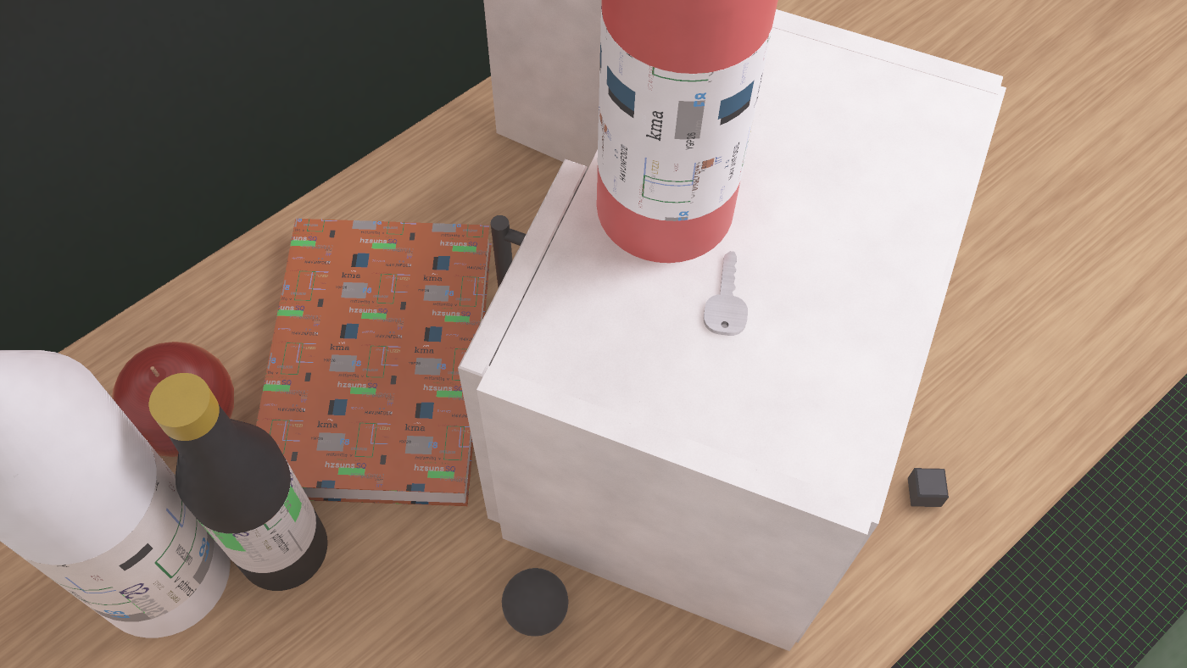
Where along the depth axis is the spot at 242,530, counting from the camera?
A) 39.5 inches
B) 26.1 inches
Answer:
B
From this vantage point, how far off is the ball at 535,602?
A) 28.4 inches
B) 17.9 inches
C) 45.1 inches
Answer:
A
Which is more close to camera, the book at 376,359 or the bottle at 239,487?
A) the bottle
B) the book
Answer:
A
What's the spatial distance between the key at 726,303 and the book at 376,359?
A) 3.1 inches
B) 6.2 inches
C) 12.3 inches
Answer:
C
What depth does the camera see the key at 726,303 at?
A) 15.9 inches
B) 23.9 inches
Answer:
B
